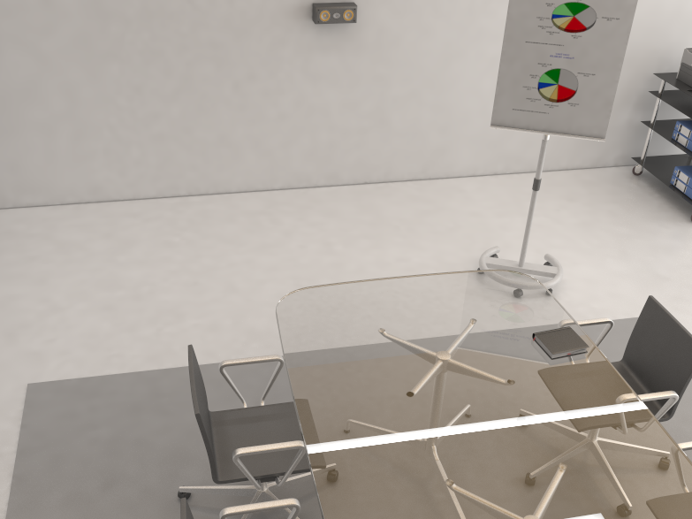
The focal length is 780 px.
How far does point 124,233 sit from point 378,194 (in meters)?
1.98

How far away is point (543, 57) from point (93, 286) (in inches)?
120

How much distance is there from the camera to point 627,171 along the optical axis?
22.2 feet

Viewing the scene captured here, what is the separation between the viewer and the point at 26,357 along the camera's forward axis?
4.33 metres

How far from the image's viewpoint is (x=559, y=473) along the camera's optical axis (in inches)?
110

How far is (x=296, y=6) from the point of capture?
218 inches

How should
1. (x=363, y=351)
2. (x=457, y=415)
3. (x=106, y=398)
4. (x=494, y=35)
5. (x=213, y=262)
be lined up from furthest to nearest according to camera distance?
(x=494, y=35) > (x=213, y=262) > (x=106, y=398) > (x=363, y=351) > (x=457, y=415)

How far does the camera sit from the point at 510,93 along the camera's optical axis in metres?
4.62

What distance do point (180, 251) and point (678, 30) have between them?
167 inches

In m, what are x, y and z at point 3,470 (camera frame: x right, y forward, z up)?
(-1.61, 3.61, -0.99)

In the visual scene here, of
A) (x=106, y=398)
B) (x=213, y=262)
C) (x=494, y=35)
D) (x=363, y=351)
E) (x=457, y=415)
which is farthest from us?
(x=494, y=35)

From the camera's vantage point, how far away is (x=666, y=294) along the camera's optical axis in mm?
5148

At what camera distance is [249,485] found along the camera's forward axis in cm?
343

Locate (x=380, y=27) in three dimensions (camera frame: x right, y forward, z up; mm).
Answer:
(248, 5755, 1678)

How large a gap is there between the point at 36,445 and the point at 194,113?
9.32 feet

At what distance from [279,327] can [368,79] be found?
3.02 metres

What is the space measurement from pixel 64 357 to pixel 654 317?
3.09 meters

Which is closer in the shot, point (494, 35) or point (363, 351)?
point (363, 351)

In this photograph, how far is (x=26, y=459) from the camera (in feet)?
12.0

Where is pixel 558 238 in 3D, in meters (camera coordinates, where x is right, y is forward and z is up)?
(1.54, 5.74, 0.15)

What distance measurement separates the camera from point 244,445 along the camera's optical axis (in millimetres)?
3237

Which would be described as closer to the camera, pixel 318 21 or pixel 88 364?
pixel 88 364

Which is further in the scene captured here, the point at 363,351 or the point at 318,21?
the point at 318,21
